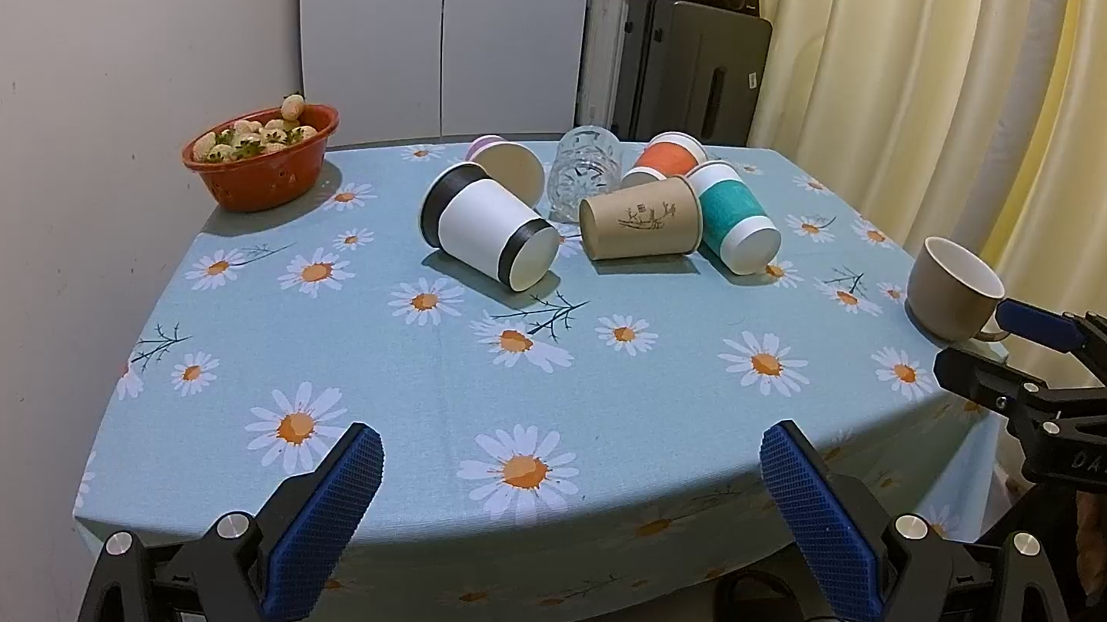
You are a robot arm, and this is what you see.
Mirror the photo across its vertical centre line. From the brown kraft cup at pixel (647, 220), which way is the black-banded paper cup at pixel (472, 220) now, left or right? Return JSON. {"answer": "right"}
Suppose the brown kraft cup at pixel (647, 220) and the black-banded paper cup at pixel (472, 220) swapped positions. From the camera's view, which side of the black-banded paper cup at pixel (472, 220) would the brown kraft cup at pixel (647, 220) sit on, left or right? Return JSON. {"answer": "left"}
